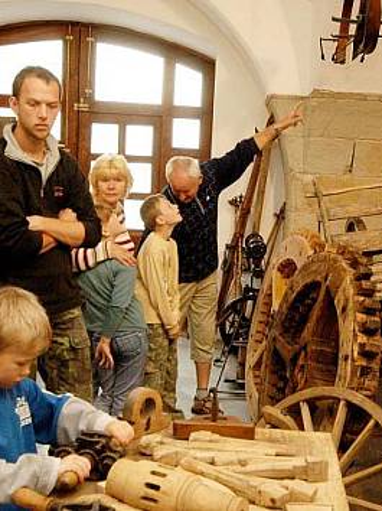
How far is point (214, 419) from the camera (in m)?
2.098
